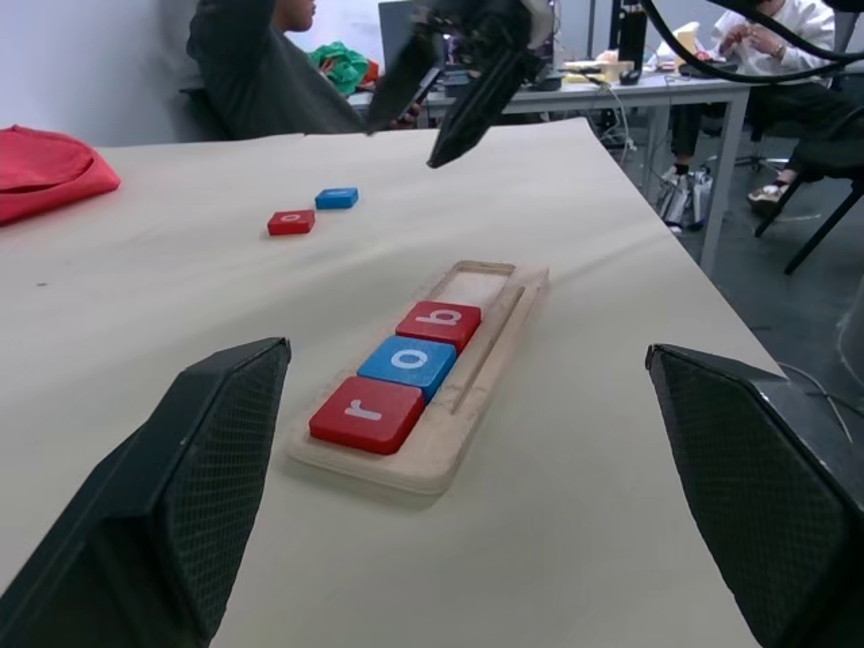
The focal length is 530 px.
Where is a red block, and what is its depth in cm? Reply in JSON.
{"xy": [370, 415], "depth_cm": 18.8}
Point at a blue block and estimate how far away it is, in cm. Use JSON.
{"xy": [407, 361], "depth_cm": 21.8}
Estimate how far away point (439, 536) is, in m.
0.157
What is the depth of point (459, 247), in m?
0.360
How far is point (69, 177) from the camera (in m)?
0.541
